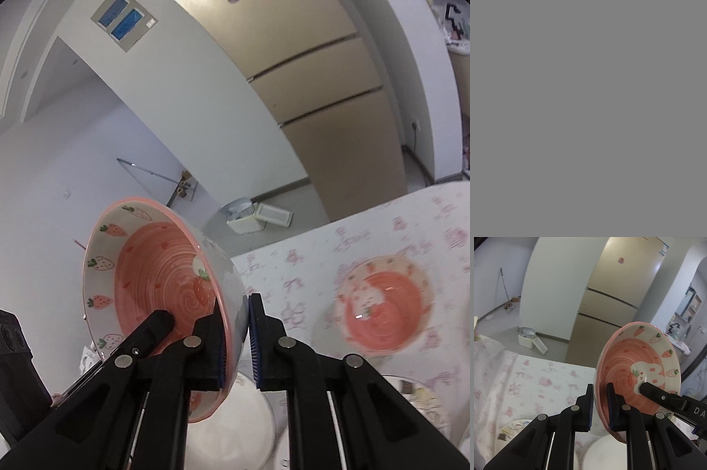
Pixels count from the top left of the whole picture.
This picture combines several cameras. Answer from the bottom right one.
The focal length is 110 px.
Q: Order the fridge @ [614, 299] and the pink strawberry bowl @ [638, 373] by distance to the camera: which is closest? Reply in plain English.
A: Between the fridge @ [614, 299] and the pink strawberry bowl @ [638, 373], the one that comes first in depth is the pink strawberry bowl.
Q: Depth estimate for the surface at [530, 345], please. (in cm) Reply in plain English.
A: From where the picture was taken, the surface at [530, 345] is about 133.2 cm away.
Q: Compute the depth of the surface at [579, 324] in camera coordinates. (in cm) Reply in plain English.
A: Looking through the camera, the surface at [579, 324] is about 102.2 cm away.
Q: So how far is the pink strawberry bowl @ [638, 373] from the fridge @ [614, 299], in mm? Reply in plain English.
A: The straight-line distance between the pink strawberry bowl @ [638, 373] and the fridge @ [614, 299] is 896 mm.
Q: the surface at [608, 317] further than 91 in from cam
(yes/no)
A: No
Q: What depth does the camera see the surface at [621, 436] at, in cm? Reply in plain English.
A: The surface at [621, 436] lies at roughly 7.2 cm from the camera.
